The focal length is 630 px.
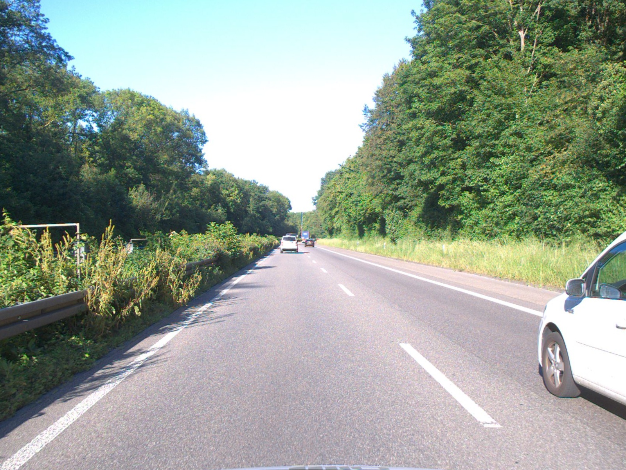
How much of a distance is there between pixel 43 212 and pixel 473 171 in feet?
108

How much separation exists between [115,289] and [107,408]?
4044 millimetres

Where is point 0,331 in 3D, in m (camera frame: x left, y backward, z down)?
(3.16, -6.36, 0.93)

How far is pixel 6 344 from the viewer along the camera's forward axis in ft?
21.1

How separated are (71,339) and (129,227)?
67.1 m

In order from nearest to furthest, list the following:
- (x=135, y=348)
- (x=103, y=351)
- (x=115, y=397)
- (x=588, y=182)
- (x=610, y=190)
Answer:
(x=115, y=397)
(x=103, y=351)
(x=135, y=348)
(x=610, y=190)
(x=588, y=182)

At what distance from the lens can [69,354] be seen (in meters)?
7.34

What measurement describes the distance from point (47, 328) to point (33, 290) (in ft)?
2.06

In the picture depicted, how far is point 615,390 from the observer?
213 inches

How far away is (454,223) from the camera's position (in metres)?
47.0

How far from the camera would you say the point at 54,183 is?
5268cm

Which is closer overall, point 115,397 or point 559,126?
point 115,397

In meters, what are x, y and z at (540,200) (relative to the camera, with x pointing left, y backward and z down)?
(-10.66, -29.69, -1.55)

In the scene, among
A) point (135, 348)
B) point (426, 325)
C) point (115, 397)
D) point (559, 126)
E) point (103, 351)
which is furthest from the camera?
point (559, 126)

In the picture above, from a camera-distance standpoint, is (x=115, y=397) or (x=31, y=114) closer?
(x=115, y=397)

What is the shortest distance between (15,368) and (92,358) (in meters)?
1.93

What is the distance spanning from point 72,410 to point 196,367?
2142 millimetres

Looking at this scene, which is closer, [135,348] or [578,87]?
[135,348]

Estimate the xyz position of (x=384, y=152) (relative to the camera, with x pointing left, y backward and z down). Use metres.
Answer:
(-7.51, -66.58, -8.29)

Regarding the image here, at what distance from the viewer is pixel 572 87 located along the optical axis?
30.2 m

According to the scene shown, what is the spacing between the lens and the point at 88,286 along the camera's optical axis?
8942 millimetres

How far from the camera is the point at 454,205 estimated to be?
4233 centimetres

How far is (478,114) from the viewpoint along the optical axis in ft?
119
